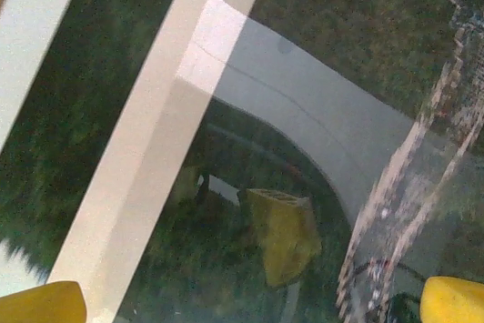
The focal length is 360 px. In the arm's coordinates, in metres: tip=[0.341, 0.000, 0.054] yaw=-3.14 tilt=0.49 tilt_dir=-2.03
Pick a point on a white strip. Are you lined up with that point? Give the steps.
White strip: at (35, 4)
Spot straight below the gripper: (228, 259)
Gap right in the image ≈ -0.061 m
Gap up in the image ≈ 0.087 m
Image right, in the arm's axes = (cos(yaw), sin(yaw)) = (cos(-3.14), sin(-3.14)) = (-1.000, -0.002)
Image up, in the arm's axes = (-sin(yaw), cos(yaw)) = (0.002, -1.000)
Move = gap right × image right + gap up × image up = -0.061 × (-1.000, -0.002) + 0.087 × (0.002, -1.000) = (0.061, -0.087) m
Target = tip + move = (0.341, 0.000) + (0.061, -0.087) = (0.402, -0.087) m
Distance to move = √(0.061² + (-0.087)²) = 0.106 m
Lined up (within 0.02 m)? 0.106 ≥ 0.02, so no
